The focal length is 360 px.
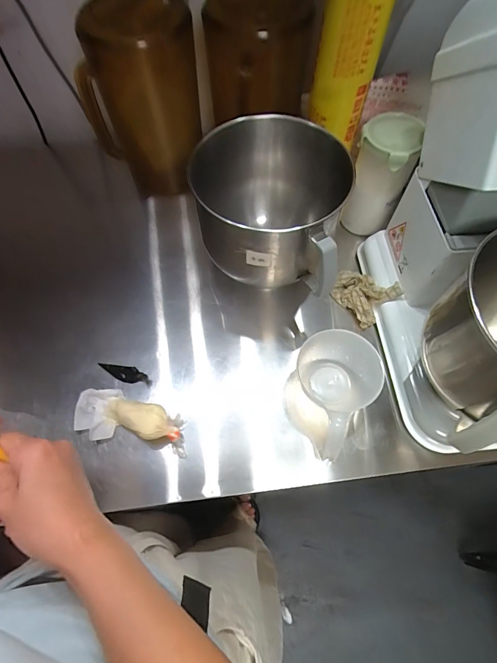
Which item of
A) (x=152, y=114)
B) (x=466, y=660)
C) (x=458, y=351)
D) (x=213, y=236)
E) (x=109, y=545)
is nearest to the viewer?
(x=109, y=545)

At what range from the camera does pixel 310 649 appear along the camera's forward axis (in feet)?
3.660

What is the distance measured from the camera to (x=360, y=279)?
630 mm

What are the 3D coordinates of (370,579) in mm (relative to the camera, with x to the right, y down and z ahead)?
(396, 807, 1166)

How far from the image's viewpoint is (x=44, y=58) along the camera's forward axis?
789 millimetres

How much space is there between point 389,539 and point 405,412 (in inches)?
34.41

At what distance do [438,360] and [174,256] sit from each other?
49.0 cm

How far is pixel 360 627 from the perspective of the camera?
1.130 metres

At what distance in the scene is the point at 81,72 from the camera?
550 mm

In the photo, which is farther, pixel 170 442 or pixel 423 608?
pixel 423 608

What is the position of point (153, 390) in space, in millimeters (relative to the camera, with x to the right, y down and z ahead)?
(-154, 96, 583)

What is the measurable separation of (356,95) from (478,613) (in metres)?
1.482

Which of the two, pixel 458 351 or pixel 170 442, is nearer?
pixel 458 351

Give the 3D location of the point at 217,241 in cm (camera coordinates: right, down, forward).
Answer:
(-4.6, -13.3, 53.3)

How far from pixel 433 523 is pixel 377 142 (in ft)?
4.011

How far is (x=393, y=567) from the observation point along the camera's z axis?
1.170 m

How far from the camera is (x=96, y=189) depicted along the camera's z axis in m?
1.149

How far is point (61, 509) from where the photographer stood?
26.3 cm

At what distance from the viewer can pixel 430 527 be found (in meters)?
1.207

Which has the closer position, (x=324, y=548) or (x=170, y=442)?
(x=170, y=442)

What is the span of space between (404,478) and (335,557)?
350mm

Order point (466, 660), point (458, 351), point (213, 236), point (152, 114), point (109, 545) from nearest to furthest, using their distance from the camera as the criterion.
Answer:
point (109, 545), point (458, 351), point (213, 236), point (152, 114), point (466, 660)

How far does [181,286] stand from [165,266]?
2.14 inches
